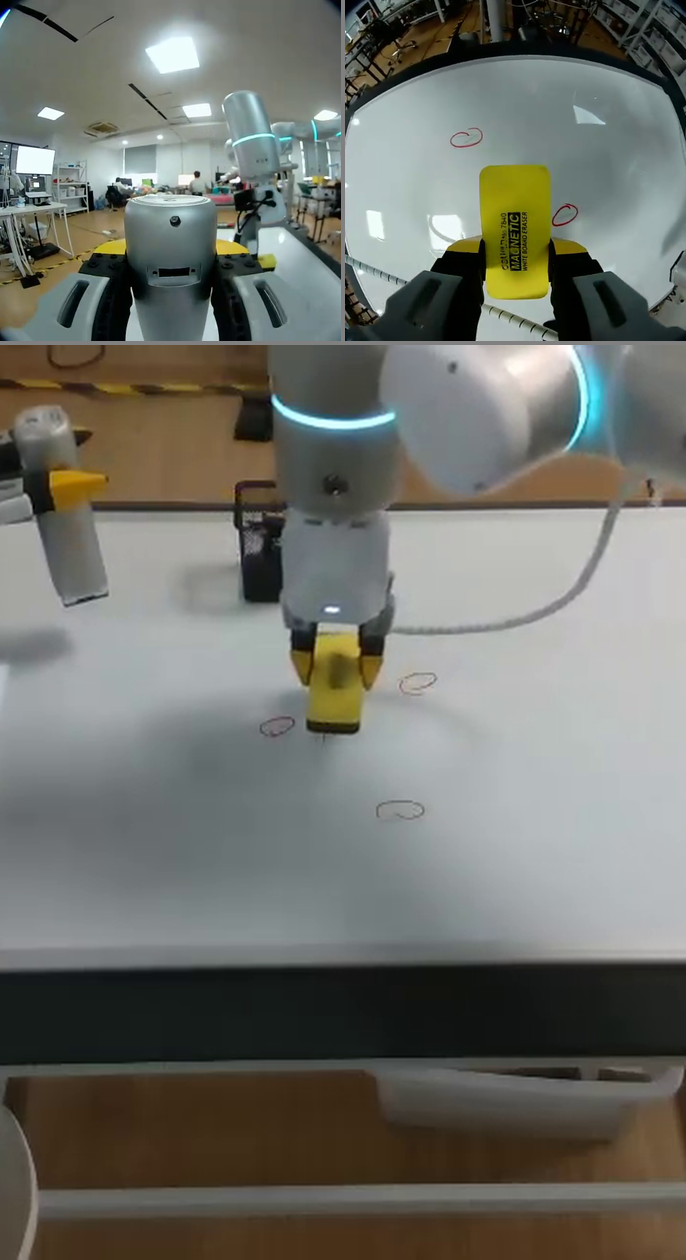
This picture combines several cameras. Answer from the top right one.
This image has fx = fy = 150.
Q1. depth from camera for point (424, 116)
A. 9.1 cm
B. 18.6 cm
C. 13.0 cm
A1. B.

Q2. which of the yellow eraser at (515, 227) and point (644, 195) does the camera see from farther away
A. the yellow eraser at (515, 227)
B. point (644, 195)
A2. B.

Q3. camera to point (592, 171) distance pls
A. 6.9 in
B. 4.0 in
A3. A.

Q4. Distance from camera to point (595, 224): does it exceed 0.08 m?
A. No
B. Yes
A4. B.

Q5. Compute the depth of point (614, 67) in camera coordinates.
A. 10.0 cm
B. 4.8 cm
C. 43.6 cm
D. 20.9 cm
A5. D.

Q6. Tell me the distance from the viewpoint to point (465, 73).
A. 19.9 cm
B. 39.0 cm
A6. A.

